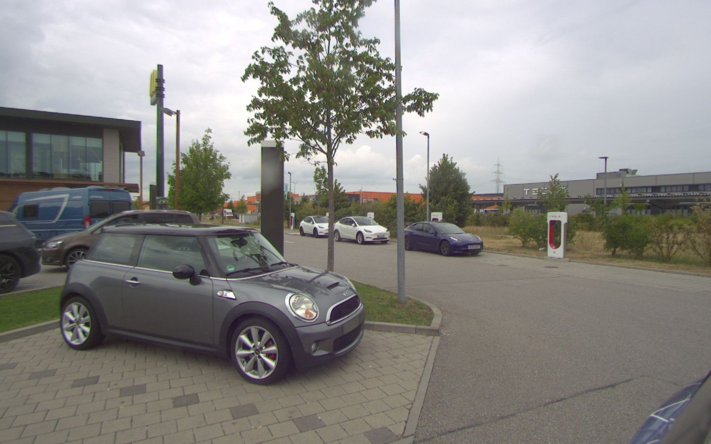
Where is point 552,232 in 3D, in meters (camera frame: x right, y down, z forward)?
(7.61, 0.38, 15.68)

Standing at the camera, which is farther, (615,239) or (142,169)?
(142,169)

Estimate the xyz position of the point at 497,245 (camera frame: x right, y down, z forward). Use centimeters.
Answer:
(702, 110, 1997)

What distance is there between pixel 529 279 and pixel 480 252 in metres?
8.05

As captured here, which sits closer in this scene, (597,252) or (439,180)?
(597,252)

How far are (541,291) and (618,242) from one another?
9.52 metres

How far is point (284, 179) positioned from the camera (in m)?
9.05

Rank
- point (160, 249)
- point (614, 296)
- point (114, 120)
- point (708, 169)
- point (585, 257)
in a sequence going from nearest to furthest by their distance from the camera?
point (160, 249), point (614, 296), point (585, 257), point (114, 120), point (708, 169)

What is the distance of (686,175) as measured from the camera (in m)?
65.1

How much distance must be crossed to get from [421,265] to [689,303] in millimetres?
6560

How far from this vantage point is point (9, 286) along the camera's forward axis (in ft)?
24.7

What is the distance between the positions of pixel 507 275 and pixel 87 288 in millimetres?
9753

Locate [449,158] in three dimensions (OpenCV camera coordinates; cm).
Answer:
(682, -445, 2914)

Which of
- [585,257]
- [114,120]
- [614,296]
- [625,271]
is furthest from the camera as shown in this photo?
[114,120]

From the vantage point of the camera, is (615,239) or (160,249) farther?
(615,239)

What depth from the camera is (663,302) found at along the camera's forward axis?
7.65 metres

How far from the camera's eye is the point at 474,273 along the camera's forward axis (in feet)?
36.4

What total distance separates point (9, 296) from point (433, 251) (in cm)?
1535

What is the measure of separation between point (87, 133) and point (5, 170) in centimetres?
644

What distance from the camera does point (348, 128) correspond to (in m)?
7.08

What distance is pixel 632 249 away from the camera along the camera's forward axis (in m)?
15.7

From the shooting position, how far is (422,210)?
2642 cm

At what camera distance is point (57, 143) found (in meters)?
32.8
